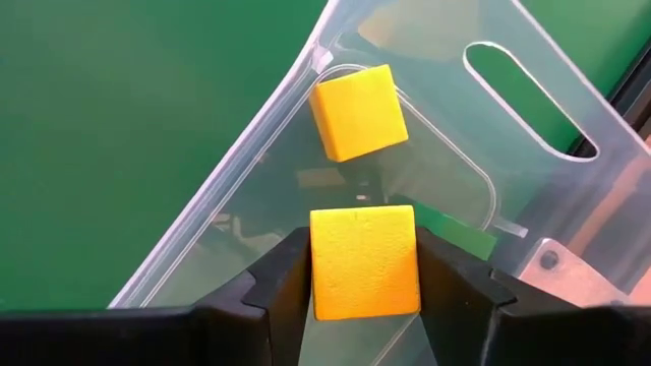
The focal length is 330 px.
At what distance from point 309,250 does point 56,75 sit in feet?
0.424

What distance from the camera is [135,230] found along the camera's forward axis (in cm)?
14.7

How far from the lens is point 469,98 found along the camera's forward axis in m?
0.165

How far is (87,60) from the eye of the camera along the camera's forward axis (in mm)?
134

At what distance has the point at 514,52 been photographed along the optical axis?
0.165m

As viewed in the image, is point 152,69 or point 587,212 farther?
point 587,212

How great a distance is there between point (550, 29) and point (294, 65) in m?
0.132

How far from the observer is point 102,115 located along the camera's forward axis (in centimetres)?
13.8

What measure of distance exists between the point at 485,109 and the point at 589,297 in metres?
0.109

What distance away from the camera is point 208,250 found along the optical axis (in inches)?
5.98

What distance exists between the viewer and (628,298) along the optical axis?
0.173 metres

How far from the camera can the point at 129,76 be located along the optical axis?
0.450ft

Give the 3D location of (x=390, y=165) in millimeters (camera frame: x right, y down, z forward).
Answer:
(28, -9, 162)

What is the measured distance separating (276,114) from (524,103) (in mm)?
127

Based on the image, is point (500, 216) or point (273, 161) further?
point (500, 216)

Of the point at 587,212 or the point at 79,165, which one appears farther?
the point at 587,212

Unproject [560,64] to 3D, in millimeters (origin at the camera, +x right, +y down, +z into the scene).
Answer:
(119, -62, 170)

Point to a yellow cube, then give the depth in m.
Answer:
(363, 261), 0.090 m
